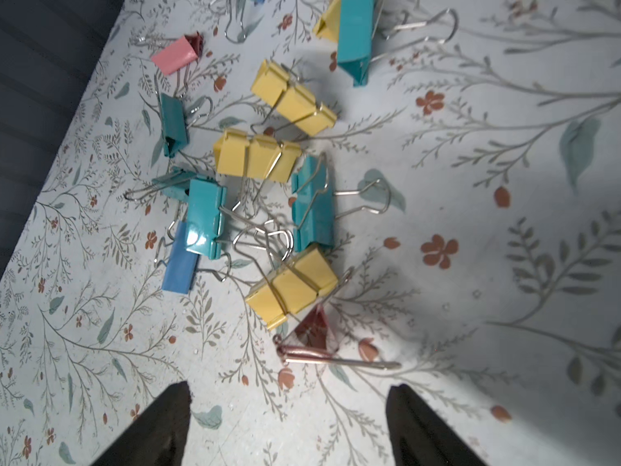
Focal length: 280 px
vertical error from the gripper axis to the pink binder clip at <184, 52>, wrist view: Up 121 mm
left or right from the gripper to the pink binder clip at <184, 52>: Left
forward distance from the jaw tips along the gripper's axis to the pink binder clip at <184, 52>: 252 mm
